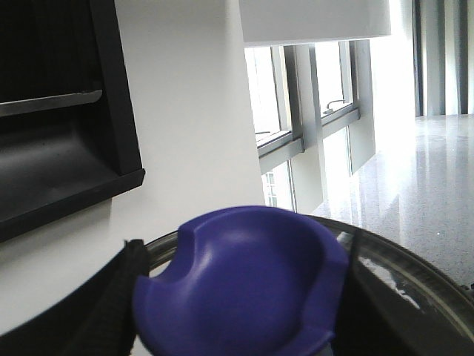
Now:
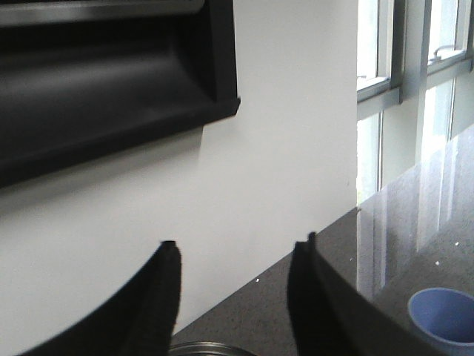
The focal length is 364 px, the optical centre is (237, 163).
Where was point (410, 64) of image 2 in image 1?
[307, 118]
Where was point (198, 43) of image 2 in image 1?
[99, 125]
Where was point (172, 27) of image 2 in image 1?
[73, 112]
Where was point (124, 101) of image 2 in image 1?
[27, 186]
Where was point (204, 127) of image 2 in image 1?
[112, 198]
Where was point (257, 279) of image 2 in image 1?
hidden
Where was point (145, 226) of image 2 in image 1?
hidden
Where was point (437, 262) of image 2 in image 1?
hidden
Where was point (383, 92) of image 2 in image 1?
[287, 143]
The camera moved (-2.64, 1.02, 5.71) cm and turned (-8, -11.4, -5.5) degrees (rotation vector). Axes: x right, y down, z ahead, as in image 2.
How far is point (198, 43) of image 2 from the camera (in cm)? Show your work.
Match in image 1: (99, 125)
Lens distortion: small
Without the rotation = (99, 125) rotated by (8, 11.4, 5.5) degrees = (181, 66)
Shift in y = 66 − 43 = 23 px
Pixels from centre = 66 − 163 = -97 px
Depth = (focal length × move down − pixels from centre × move ahead) ÷ shift = (364 × 1.02 − (-97) × 5.71) ÷ 23 = (371.28 − (-553.87)) ÷ 23 = 925.15 ÷ 23 = 40.2 cm
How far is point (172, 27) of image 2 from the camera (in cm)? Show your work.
Match in image 1: (73, 112)
Lens distortion: small
Without the rotation = (73, 112) rotated by (8, 11.4, 5.5) degrees = (158, 52)
Shift in y = 52 − 27 = 25 px
Pixels from centre = 52 − 163 = -111 px
Depth = (focal length × move down − pixels from centre × move ahead) ÷ shift = (364 × 1.02 − (-111) × 5.71) ÷ 25 = (371.28 − (-633.81)) ÷ 25 = 1005.09 ÷ 25 = 40.2 cm
